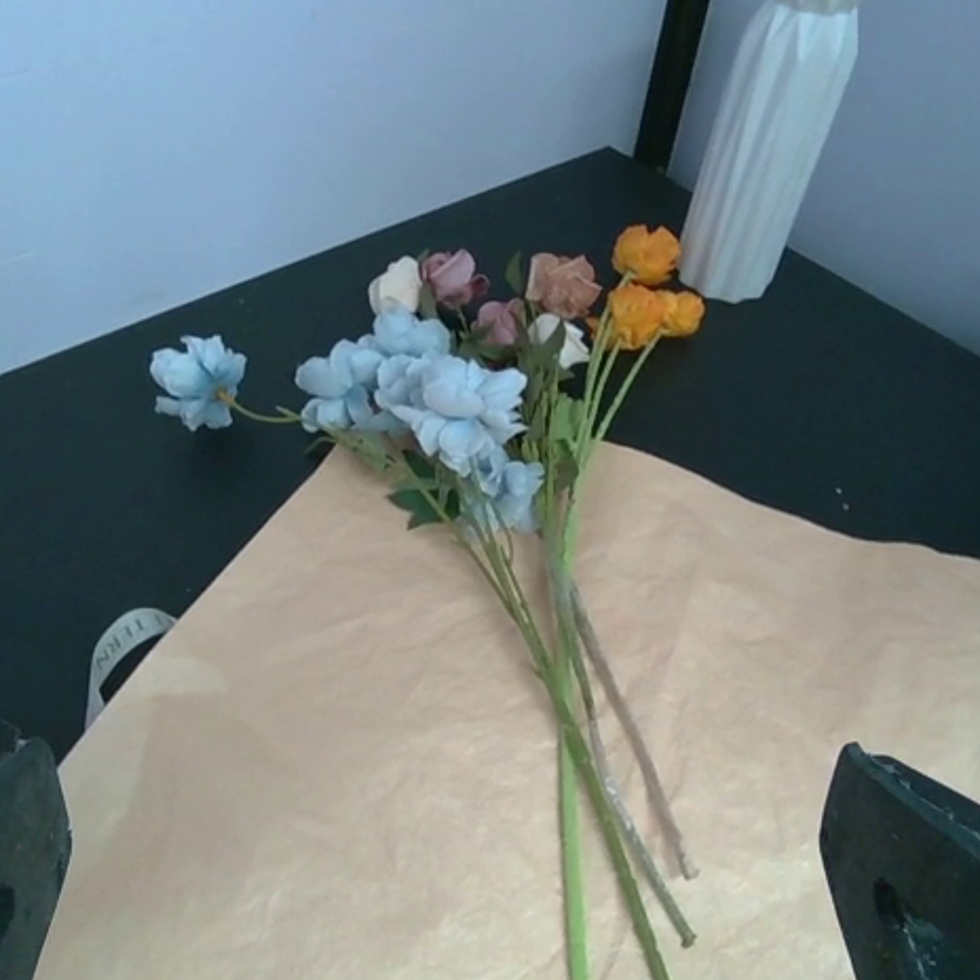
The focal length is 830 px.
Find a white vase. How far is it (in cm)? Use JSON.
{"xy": [801, 43], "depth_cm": 53.7}
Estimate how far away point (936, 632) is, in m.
0.47
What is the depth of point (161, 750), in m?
0.41
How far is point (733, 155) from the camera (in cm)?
60.5
